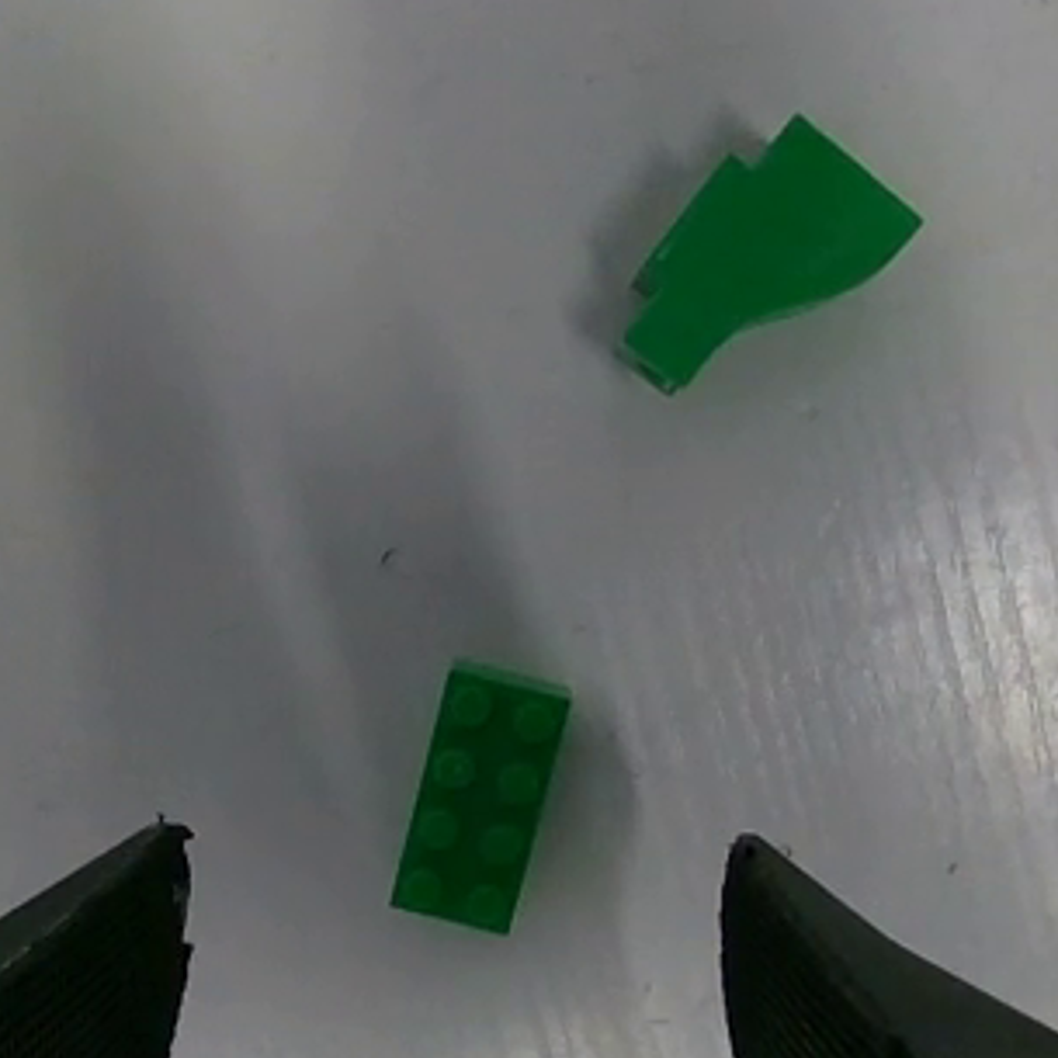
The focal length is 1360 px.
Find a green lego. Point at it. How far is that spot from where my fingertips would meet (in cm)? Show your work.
Where the fingertips would meet: at (451, 860), depth ≈ 14.9 cm
Green lego: at (792, 230), depth ≈ 15.2 cm
Forward = object depth - fingertip depth = 15.2 - 14.9 = 0.3 cm
Right of the fingertips ≈ 3.8 cm
Down from the fingertips ≈ -7.0 cm
Distance = √(forward² + right² + down²) = √(0.3² + 3.8² + (-7.0)²) = 8.0 cm
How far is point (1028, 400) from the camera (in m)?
0.169
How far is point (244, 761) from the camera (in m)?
0.178
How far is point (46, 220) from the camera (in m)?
0.167
